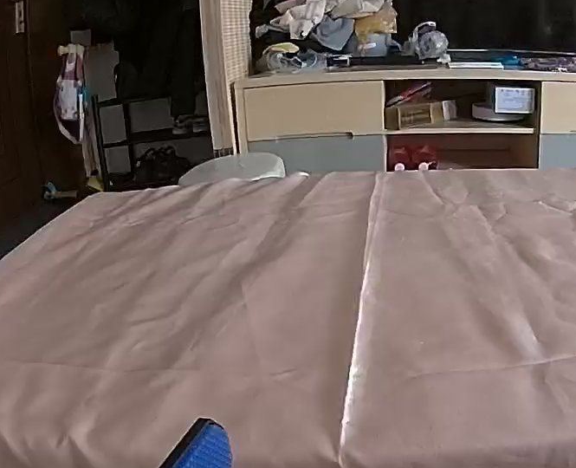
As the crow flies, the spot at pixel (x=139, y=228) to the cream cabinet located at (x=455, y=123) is 135.3 cm.
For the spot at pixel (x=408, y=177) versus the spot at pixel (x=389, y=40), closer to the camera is the spot at pixel (x=408, y=177).
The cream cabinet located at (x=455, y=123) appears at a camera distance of 169.3 cm.
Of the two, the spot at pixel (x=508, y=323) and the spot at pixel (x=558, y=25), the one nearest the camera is the spot at pixel (x=508, y=323).
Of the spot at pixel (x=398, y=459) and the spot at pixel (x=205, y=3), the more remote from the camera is the spot at pixel (x=205, y=3).
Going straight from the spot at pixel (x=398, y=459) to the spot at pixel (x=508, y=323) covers 13.6 cm.
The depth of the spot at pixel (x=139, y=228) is 60.7 cm.
